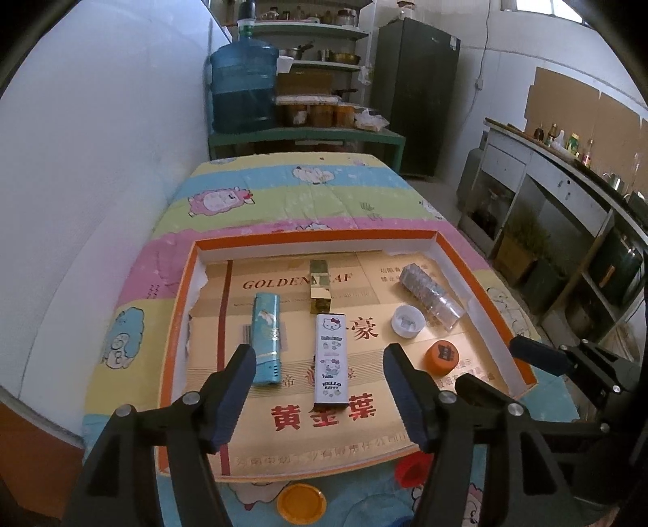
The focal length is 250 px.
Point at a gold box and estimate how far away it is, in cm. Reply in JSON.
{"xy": [321, 286], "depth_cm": 22.2}
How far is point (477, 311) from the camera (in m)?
0.231
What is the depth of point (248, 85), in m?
0.676
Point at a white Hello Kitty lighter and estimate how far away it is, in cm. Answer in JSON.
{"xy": [331, 360], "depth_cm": 18.0}
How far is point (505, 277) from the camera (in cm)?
108.5
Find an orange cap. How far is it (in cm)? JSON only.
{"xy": [442, 357], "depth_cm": 18.6}
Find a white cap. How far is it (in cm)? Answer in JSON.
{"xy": [408, 321], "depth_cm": 21.2}
